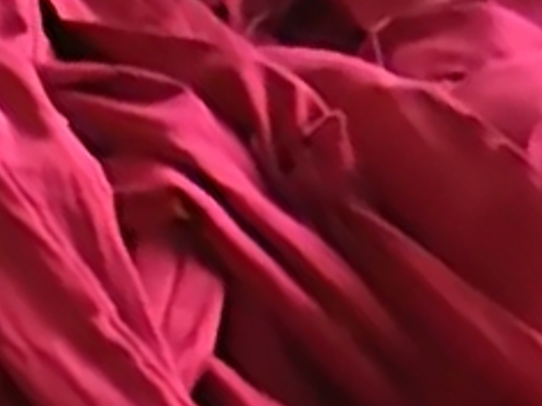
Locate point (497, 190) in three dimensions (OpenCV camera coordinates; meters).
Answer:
(0.068, -0.004, 0.450)

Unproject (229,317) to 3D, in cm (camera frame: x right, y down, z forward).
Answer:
(-1.2, 3.4, 44.8)

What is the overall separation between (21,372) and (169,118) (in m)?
0.104

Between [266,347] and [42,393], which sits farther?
[266,347]

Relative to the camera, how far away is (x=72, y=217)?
0.422 metres

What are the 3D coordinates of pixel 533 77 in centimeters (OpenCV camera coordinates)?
(8.4, -4.0, 47.4)

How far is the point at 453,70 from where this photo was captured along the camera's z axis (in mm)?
501

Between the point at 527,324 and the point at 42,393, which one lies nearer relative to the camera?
the point at 42,393

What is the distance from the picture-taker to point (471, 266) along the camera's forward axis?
0.444 meters

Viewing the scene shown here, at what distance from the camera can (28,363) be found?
1.275 feet

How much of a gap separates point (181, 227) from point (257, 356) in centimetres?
4.6

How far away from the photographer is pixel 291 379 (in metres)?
0.452

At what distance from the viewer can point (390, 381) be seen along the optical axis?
44.9 cm

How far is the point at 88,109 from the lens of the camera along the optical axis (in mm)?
462

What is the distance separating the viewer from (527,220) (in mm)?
445

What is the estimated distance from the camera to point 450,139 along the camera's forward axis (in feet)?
1.529

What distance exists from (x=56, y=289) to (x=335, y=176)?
10.6 cm

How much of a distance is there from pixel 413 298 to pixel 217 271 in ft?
0.194

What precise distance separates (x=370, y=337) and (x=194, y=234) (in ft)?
0.204

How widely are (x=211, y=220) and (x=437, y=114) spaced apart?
8.3 centimetres
